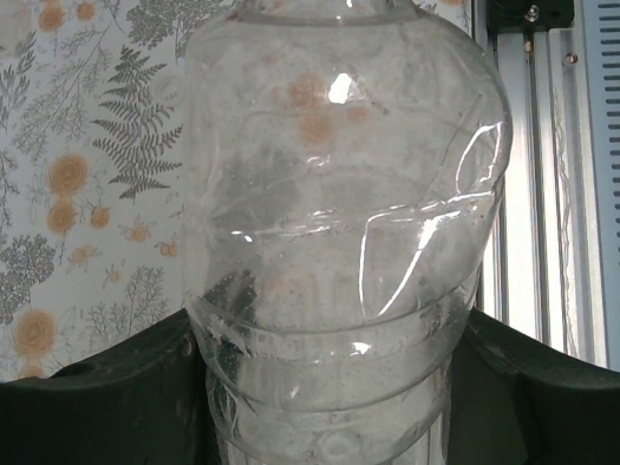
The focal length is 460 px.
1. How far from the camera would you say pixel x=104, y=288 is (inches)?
about 16.3 inches
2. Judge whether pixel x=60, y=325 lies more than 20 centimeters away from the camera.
yep
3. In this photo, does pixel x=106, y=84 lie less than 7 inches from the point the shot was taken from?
nope
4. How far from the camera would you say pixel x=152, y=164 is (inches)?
about 16.9 inches
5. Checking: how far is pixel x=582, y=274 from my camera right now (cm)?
about 34.2 centimeters
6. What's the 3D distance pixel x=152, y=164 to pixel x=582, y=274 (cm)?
about 37.5 centimeters
